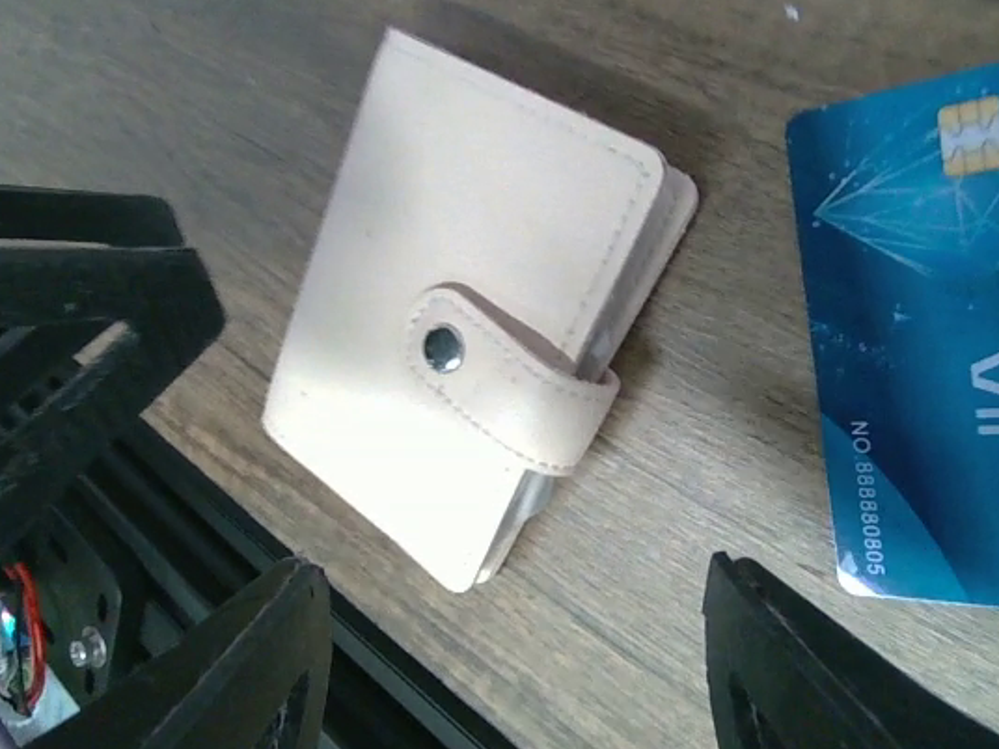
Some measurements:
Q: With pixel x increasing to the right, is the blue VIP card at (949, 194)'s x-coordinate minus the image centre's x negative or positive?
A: Positive.
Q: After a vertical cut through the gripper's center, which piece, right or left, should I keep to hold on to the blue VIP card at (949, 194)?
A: Right.
